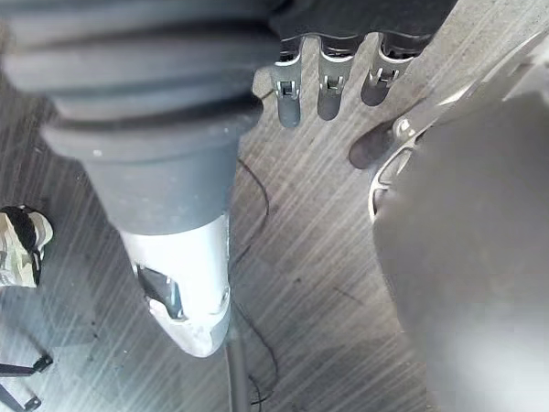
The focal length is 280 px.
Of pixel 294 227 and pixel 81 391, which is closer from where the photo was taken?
pixel 294 227

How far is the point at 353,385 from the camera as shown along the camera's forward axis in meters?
0.762

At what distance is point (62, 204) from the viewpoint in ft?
2.665

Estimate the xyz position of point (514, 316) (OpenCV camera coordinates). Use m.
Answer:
(0.072, 0.033, 0.082)

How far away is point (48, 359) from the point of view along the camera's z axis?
3.293 ft

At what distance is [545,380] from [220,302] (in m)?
0.093

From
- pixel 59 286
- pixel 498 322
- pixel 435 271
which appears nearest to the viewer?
pixel 498 322

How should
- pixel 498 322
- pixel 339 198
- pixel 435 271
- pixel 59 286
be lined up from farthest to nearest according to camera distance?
1. pixel 59 286
2. pixel 339 198
3. pixel 435 271
4. pixel 498 322

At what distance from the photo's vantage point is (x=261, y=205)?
68.5 cm

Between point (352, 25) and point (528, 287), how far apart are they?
0.097m

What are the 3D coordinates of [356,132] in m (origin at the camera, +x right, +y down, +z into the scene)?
(0.175, -0.157, 0.597)

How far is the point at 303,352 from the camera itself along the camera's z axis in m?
0.775

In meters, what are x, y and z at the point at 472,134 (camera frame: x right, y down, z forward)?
(0.094, -0.034, 0.132)

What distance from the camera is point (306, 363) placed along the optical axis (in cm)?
78.2

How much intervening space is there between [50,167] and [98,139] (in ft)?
3.170

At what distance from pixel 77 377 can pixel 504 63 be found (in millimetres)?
1410

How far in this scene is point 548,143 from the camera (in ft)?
0.318

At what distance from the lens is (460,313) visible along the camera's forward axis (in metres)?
0.097

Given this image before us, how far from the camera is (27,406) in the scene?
3.629 ft

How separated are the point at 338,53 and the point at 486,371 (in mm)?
149

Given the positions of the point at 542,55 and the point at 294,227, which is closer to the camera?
the point at 542,55

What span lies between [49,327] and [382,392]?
3.692 feet

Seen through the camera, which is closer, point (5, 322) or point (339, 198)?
point (339, 198)
